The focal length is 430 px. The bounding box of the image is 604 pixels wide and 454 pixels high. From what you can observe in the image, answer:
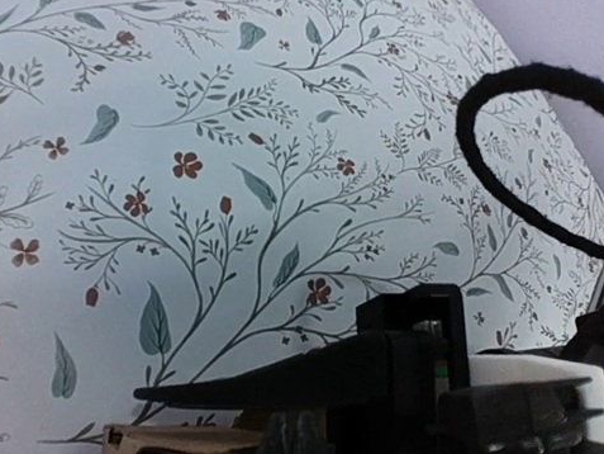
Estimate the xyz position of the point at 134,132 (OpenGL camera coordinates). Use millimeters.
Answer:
(-87, 49, -209)

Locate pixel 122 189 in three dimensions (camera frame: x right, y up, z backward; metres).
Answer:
(-0.086, 0.018, -0.195)

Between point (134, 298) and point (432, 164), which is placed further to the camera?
point (432, 164)

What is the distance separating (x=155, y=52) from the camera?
234 mm

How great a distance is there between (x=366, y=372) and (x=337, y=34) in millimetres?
293

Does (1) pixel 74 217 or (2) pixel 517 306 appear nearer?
(1) pixel 74 217

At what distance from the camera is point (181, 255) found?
0.198m

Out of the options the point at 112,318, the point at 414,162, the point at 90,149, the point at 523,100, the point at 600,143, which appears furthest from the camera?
the point at 600,143

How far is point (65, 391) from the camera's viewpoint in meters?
0.149

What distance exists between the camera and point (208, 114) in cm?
23.6

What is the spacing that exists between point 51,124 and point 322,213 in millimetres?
156

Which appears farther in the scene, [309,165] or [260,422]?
[309,165]

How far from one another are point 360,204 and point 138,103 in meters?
0.145

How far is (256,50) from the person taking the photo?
277 mm

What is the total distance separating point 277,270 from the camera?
0.221 m

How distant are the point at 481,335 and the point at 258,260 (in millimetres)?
171

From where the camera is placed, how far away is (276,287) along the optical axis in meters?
0.217

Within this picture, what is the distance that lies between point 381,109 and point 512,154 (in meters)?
0.180

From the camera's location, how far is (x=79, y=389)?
0.152 m

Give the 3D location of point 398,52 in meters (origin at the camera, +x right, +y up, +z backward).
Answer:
(0.089, 0.159, -0.368)

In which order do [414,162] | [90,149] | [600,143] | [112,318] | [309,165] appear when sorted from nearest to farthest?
[112,318], [90,149], [309,165], [414,162], [600,143]

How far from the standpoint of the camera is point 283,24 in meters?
0.302

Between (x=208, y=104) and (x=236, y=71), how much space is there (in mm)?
36
